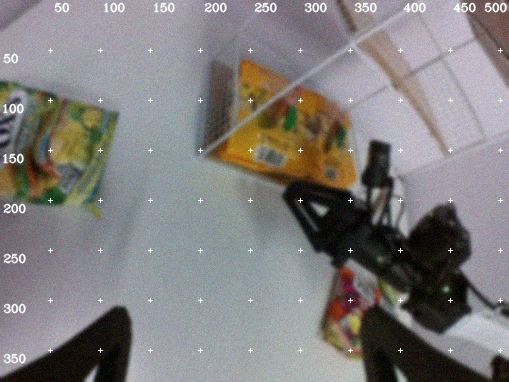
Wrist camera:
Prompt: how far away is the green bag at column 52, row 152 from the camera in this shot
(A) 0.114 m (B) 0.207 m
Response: (B)

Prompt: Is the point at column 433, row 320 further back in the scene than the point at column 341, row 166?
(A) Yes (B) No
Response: (B)

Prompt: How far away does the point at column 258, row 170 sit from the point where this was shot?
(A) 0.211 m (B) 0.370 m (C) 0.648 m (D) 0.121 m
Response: (B)

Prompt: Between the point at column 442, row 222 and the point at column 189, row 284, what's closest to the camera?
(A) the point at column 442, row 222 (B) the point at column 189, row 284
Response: (A)

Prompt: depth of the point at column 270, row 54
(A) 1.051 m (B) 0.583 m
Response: (B)

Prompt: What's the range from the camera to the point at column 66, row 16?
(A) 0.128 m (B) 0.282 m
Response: (B)

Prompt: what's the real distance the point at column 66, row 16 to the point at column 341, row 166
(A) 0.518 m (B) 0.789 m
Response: (A)

